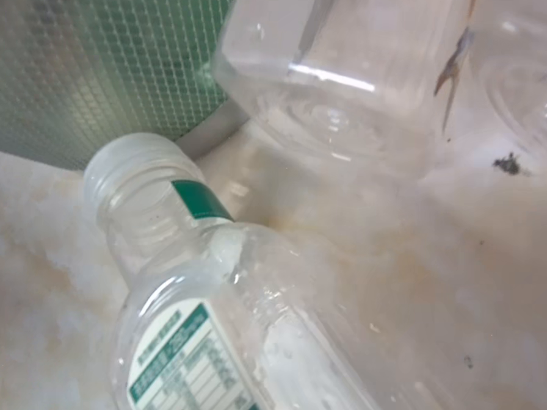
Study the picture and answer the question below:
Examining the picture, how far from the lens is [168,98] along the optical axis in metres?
0.154

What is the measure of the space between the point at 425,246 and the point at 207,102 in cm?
9.4

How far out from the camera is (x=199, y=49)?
14.4cm

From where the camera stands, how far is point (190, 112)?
16.3cm

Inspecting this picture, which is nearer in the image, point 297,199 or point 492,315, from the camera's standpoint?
point 492,315

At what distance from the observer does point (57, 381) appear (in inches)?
7.86

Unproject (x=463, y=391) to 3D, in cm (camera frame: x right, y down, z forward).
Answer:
(5.8, 5.3, 11.6)

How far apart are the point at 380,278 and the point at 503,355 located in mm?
44

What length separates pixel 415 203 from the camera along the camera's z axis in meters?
0.136

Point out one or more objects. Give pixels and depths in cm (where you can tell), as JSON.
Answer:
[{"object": "green-and-white label", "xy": [258, 401]}, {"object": "bin", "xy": [5, 21], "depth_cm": 11.3}]

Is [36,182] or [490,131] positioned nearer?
[490,131]

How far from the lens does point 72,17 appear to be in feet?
0.389

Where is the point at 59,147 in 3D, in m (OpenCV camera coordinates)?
(-0.082, -0.020, 0.174)

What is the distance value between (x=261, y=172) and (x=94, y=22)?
72mm

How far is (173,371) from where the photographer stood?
3.72 inches

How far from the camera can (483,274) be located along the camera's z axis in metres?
0.121

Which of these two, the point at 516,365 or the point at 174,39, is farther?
the point at 174,39

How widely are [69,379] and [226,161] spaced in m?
0.120
